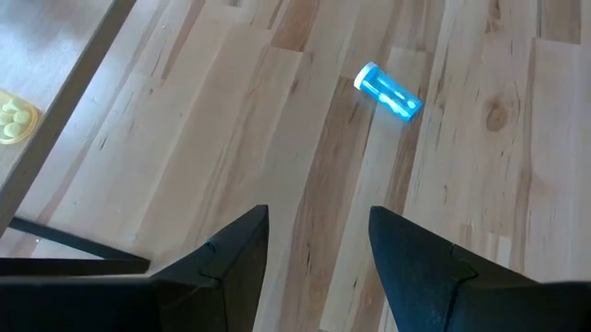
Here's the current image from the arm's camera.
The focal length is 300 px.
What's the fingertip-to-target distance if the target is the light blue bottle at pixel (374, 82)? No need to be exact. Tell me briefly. I'd put it at 21 cm.
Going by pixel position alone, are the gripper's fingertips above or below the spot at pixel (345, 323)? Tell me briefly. In the frame, the gripper's fingertips are above the spot at pixel (345, 323).
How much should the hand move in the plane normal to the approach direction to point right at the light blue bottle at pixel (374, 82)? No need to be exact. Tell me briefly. Move 6 cm right and 4 cm up.
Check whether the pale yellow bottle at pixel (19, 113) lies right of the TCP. No
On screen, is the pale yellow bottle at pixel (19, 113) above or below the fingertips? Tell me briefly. The pale yellow bottle at pixel (19, 113) appears above the fingertips in the image.
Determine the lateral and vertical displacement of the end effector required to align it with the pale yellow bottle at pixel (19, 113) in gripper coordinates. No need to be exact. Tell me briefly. Shift 14 cm left and 3 cm up.
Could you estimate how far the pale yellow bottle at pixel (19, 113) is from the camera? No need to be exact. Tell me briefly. 14 cm or so.
